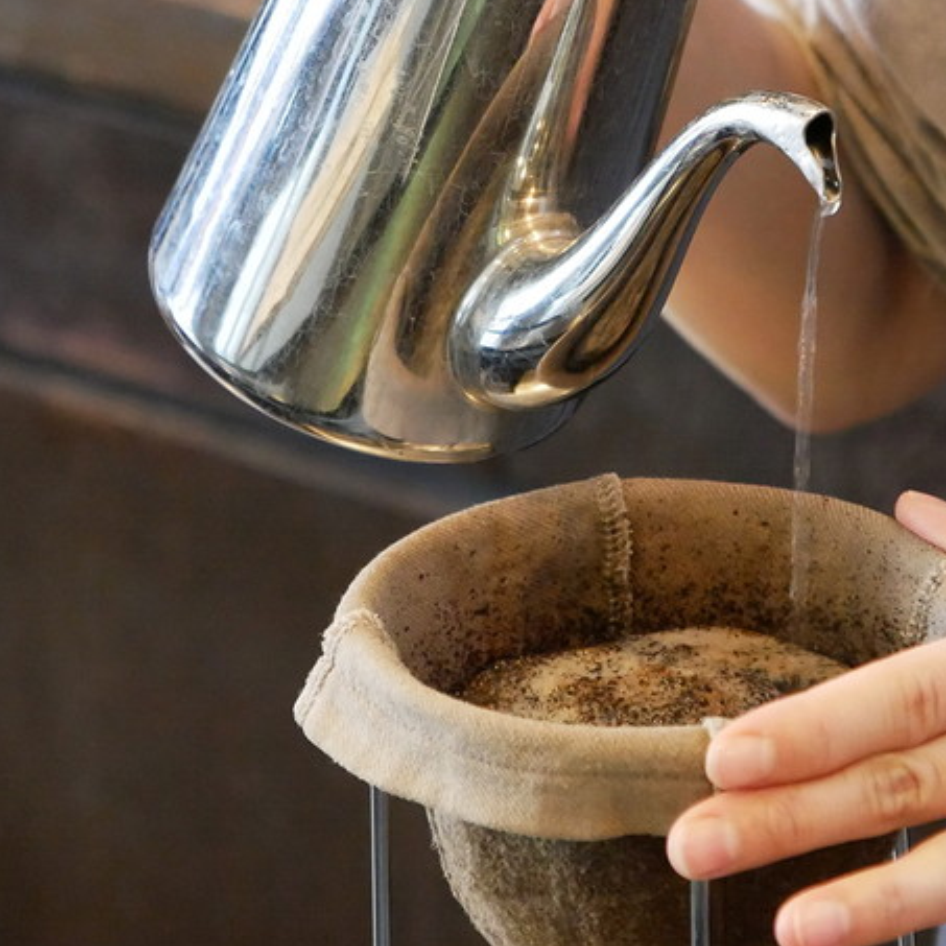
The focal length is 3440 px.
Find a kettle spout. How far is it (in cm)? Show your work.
Position in the image: (619, 257)
Endpoints: (464, 387), (815, 103)
Span in pixels = √((815 − 464)² + (387 − 103)²) = 452 px
Actual span ≈ 9.3 cm
Distance from the camera = focal length × actual span ÷ span in pixels = 3440 × 9.3 ÷ 452 = 70.8 cm
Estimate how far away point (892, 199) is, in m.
0.954
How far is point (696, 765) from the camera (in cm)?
63.4
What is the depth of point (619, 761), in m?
0.633
